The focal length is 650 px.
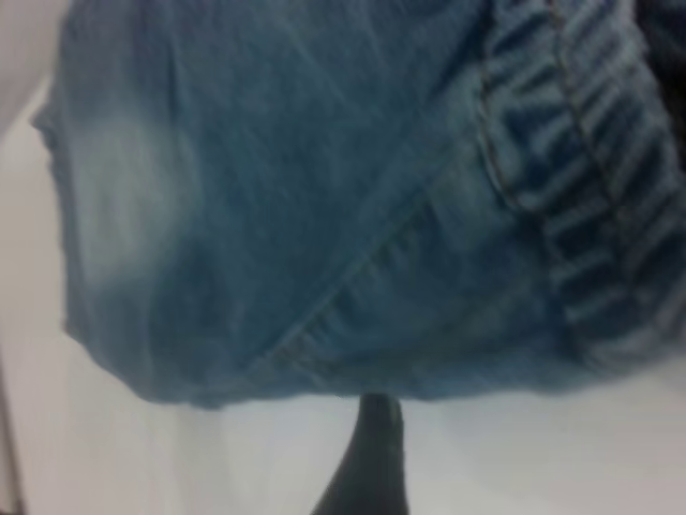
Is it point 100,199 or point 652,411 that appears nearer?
point 652,411

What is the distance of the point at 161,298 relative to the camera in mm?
337

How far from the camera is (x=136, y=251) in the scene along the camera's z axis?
352 mm

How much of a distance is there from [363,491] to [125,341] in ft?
1.022

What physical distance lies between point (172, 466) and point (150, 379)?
69 mm

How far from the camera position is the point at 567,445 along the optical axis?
0.185m

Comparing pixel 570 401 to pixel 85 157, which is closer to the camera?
pixel 570 401

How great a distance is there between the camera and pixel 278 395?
28.4 centimetres

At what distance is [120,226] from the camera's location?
1.195 ft

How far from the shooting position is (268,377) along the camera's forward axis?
0.896 ft

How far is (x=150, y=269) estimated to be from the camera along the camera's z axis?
34.2cm

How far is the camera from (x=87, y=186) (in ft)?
1.293

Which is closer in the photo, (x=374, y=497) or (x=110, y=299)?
(x=374, y=497)

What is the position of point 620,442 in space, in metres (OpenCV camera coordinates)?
(0.074, 0.047, 0.173)

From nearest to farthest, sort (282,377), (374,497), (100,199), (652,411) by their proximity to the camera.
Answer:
(374,497), (652,411), (282,377), (100,199)

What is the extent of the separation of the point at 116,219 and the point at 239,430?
139 millimetres

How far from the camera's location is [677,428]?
0.160 meters

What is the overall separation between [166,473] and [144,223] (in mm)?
160

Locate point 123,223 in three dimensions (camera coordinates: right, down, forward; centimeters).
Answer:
(-11.7, -2.2, 36.1)

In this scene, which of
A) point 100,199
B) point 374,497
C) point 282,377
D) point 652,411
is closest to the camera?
point 374,497

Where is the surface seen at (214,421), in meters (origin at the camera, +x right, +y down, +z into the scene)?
(-0.064, 0.083, 0.345)

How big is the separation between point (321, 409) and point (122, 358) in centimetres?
16.2

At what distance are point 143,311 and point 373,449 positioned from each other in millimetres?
275
